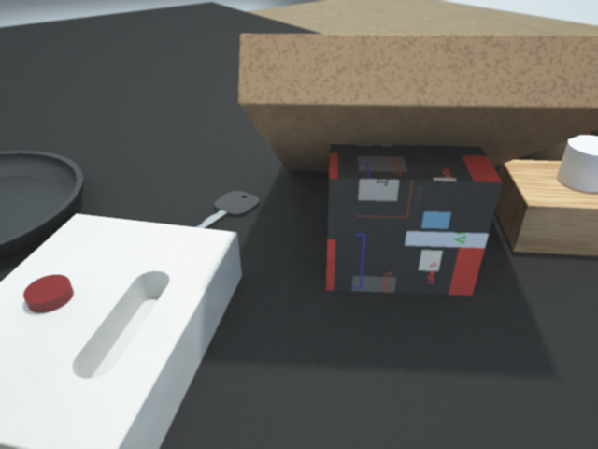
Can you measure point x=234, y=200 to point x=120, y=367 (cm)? Approximately 17.4 cm.
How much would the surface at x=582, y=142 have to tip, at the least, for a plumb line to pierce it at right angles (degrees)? Approximately 0 deg.
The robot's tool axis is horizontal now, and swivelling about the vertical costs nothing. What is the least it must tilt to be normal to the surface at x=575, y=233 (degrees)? Approximately 0 deg.
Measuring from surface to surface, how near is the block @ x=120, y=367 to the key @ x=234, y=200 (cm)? Approximately 3.3 cm.
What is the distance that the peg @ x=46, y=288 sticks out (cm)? Approximately 0.6 cm.
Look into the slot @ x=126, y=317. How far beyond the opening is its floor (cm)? Approximately 1.7 cm.
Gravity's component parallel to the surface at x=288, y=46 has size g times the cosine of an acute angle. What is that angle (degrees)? Approximately 35 deg.
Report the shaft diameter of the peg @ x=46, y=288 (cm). Approximately 2.0 cm.
